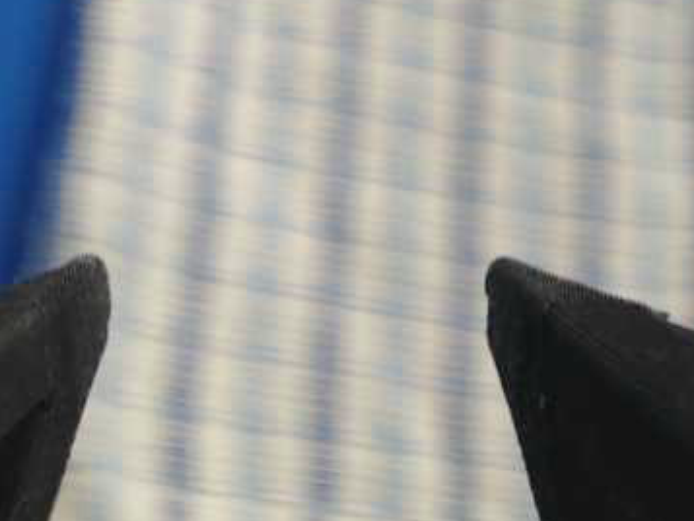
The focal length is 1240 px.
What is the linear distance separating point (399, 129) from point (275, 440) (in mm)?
69

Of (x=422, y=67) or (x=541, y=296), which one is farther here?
(x=422, y=67)

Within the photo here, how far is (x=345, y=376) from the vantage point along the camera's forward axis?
241 millimetres

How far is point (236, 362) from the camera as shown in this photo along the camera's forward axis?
235 mm

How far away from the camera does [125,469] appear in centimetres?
22.5

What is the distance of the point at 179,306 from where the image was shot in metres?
0.235

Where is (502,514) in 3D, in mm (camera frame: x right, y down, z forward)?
(30, 49, 243)

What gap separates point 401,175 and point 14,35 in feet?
0.268

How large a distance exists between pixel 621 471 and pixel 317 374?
0.417 ft

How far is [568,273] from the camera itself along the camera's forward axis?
0.850 feet

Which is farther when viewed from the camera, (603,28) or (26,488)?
(603,28)

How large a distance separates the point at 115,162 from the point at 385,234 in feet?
0.183

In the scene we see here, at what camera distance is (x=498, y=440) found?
0.808 feet

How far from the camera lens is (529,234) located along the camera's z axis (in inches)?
10.18

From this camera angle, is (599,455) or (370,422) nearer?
(599,455)

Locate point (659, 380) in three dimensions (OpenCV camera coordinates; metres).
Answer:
(0.028, 0.011, 0.113)

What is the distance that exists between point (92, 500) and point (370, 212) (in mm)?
78

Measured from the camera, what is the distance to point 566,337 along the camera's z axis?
0.431 ft

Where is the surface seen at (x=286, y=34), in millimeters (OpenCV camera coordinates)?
(-12, -47, 254)

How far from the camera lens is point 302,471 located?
23.4cm

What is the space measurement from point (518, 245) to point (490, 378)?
1.12 inches
